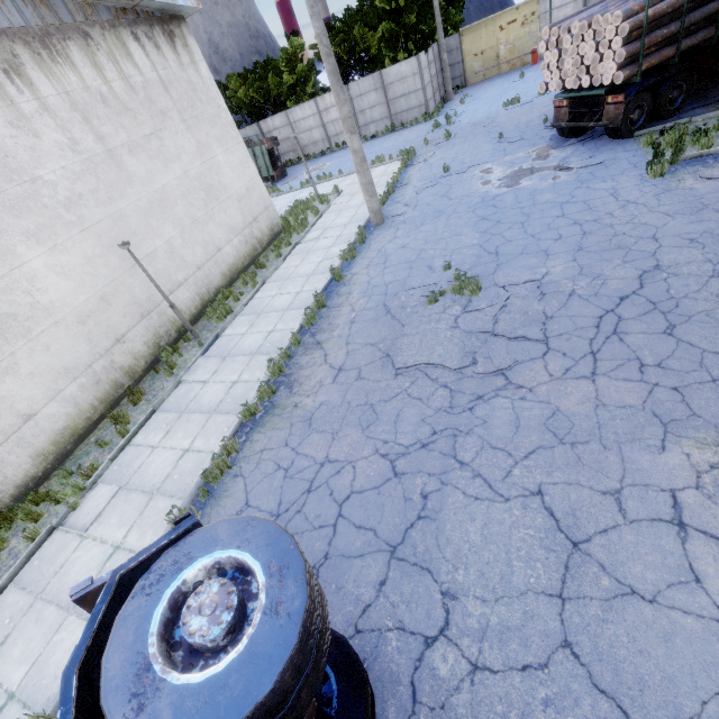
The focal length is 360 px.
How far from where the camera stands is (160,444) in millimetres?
8141

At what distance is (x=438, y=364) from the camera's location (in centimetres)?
701

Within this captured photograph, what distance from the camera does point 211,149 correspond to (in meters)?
13.5

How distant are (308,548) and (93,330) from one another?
853 centimetres

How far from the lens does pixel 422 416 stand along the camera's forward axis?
6.25 m

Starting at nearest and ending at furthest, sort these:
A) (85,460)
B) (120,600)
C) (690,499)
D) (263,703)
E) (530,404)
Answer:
1. (263,703)
2. (120,600)
3. (690,499)
4. (530,404)
5. (85,460)

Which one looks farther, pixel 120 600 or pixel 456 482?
pixel 456 482

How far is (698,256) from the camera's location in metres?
6.89

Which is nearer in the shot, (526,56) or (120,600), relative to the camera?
(120,600)

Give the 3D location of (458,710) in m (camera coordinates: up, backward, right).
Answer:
(-3.39, -3.47, 0.96)

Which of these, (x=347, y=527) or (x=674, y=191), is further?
(x=674, y=191)

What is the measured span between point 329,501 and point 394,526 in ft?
3.76

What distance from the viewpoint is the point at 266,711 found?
1885mm

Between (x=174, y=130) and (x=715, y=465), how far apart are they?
52.0 ft

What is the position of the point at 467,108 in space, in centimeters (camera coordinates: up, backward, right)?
(1705, -2441, 736)

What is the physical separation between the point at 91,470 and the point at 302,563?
7.97 metres

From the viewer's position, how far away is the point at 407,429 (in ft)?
20.2

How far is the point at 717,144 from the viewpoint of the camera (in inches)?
385

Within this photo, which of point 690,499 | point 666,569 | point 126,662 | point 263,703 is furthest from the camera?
point 690,499

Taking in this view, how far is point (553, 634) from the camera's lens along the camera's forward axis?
3.64m

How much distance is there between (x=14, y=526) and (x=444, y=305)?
1061 centimetres

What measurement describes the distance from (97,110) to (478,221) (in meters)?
11.3

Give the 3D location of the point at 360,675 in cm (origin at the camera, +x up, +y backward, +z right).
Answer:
(-305, -347, 1)
